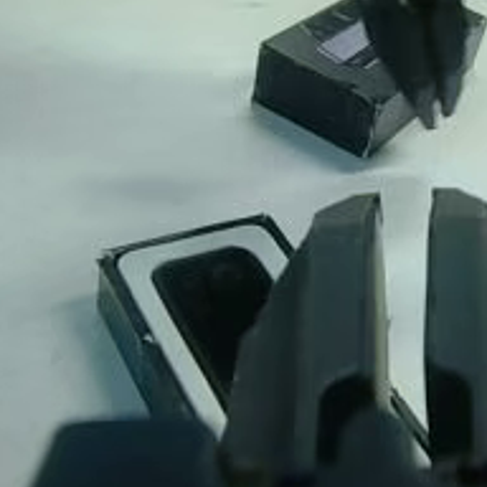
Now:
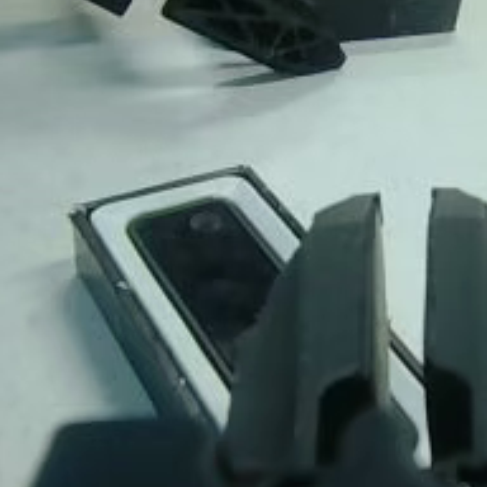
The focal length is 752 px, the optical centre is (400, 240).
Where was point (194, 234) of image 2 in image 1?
[216, 285]
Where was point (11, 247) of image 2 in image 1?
[32, 278]
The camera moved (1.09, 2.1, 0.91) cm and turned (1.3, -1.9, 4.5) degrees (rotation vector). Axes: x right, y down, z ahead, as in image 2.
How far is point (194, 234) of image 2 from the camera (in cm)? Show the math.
Match in image 1: (216, 285)
Lens distortion: small
With the camera's turn undone = (216, 285) rotated by (-1.3, 1.9, -4.5) degrees = (247, 315)
Parallax in y = 315 − 234 = 81 px
Pixels from centre = 315 − 240 = 75 px
Depth = (focal length × move down − pixels from centre × move ahead) ÷ parallax = (752 × 2.1 − 75 × 0.91) ÷ 81 = (1579.2 − 68.25) ÷ 81 = 1510.95 ÷ 81 = 18.7 cm
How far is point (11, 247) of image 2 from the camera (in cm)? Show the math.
Match in image 1: (32, 278)
Lens distortion: small
With the camera's turn undone = (32, 278) rotated by (-1.3, 1.9, -4.5) degrees = (66, 322)
Parallax in y = 322 − 247 = 75 px
Pixels from centre = 322 − 240 = 82 px
Depth = (focal length × move down − pixels from centre × move ahead) ÷ parallax = (752 × 2.1 − 82 × 0.91) ÷ 75 = (1579.2 − 74.62) ÷ 75 = 1504.58 ÷ 75 = 20.1 cm
